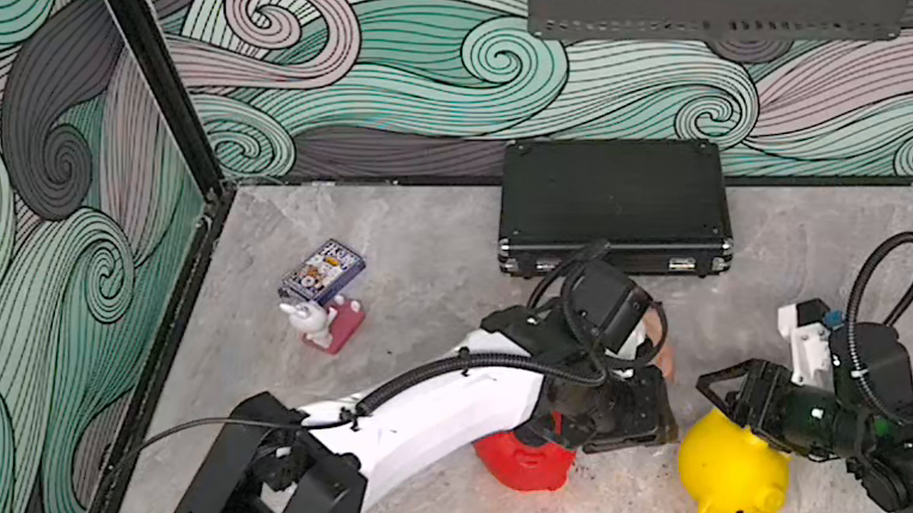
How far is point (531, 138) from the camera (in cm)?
120.5
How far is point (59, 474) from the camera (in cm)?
92.8
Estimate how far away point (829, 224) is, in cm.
119.9
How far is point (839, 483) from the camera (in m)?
0.944
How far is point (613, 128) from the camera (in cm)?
121.4
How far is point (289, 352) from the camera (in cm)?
104.7
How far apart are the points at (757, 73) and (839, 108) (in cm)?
13.2
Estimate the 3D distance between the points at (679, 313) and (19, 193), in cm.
73.1
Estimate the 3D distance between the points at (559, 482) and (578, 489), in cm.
2.9
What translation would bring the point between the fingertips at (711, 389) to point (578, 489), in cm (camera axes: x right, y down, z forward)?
-13.9, 11.4, 3.1
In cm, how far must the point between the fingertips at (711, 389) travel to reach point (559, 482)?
18.9
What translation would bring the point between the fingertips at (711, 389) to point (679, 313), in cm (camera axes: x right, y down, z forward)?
-1.4, -6.6, 18.2
